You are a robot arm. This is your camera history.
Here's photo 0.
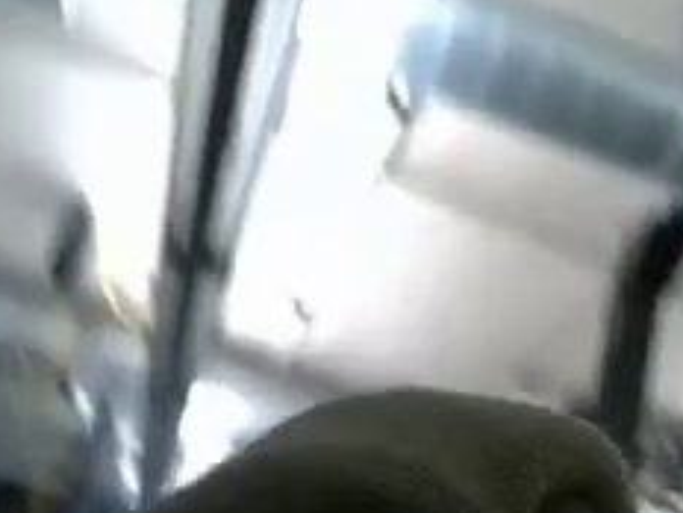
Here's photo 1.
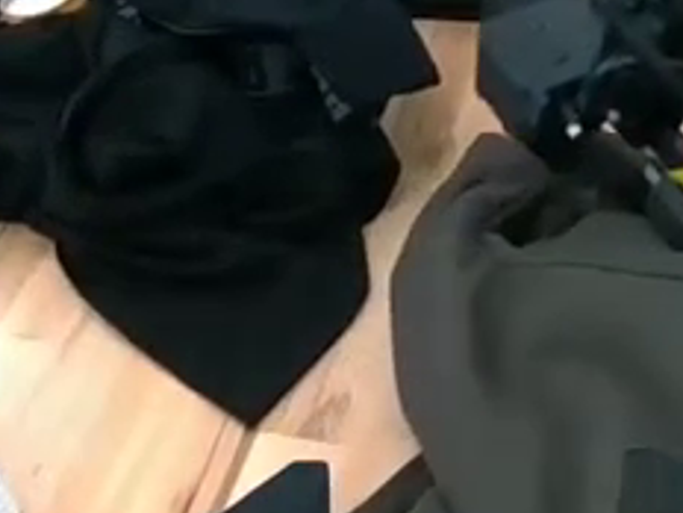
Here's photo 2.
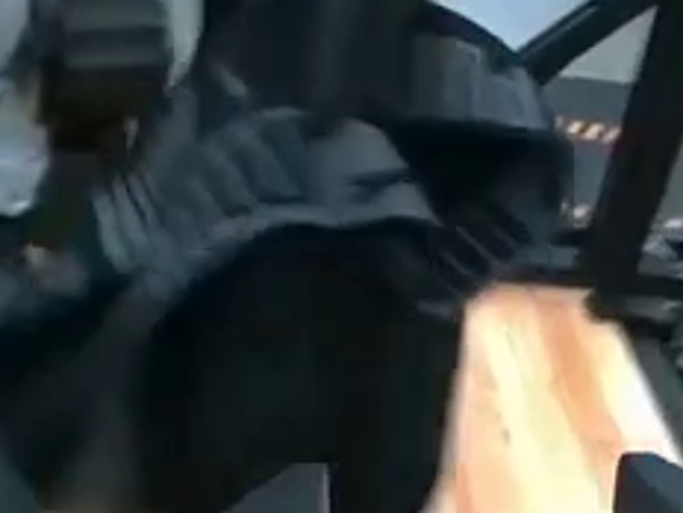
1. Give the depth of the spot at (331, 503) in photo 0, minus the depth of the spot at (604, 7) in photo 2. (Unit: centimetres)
-49.3 centimeters
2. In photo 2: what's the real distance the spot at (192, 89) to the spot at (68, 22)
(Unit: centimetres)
28.7 centimeters
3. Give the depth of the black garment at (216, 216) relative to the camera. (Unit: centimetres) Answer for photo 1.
52.3 centimeters
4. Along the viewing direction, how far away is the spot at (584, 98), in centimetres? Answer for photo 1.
39.3 centimeters
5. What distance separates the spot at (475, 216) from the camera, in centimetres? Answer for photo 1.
44.5 centimeters
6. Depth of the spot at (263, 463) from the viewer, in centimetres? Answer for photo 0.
8.4 centimeters
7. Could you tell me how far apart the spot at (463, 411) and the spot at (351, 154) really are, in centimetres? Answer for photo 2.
32.3 centimeters
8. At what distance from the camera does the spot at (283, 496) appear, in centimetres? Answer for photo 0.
8.0 centimeters
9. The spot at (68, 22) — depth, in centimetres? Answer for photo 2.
54.8 centimeters
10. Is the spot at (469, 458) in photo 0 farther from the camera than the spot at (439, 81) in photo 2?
no
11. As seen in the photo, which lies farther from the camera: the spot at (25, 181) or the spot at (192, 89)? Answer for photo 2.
the spot at (25, 181)
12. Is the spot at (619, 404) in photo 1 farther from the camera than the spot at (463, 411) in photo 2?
no
